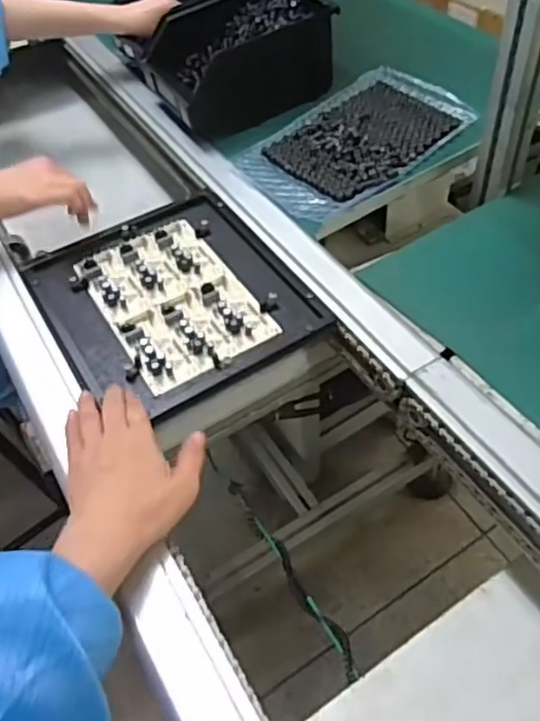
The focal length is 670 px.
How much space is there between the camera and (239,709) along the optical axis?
0.442 m

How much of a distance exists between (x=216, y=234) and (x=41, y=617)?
0.438 m

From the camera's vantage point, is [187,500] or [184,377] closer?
[187,500]

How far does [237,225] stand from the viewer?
0.725 meters

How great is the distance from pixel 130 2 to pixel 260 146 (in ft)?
0.998

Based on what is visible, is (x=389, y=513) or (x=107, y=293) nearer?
(x=107, y=293)

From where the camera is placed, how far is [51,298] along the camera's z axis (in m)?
0.667

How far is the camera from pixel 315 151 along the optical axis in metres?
0.772

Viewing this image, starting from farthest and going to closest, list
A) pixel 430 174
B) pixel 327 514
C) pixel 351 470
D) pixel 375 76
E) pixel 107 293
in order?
1. pixel 351 470
2. pixel 327 514
3. pixel 375 76
4. pixel 430 174
5. pixel 107 293

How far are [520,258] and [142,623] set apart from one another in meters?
0.499

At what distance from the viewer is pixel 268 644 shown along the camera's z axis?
112.9 cm

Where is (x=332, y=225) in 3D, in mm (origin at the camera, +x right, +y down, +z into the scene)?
(68, -149, 716)

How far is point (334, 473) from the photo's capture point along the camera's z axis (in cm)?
131.7

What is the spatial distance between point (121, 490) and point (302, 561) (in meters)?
0.732

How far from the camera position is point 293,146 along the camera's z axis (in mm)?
784

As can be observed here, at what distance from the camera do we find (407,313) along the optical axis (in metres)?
0.671

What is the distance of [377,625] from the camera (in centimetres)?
114.8

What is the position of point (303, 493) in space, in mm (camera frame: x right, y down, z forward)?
(58, 225, 1178)

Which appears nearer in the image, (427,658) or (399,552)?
(427,658)

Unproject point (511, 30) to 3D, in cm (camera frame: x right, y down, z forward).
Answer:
(24.2, -32.9, 63.1)

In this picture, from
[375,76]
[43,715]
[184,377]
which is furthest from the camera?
[375,76]

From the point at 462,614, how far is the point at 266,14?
722 millimetres

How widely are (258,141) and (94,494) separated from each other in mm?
492
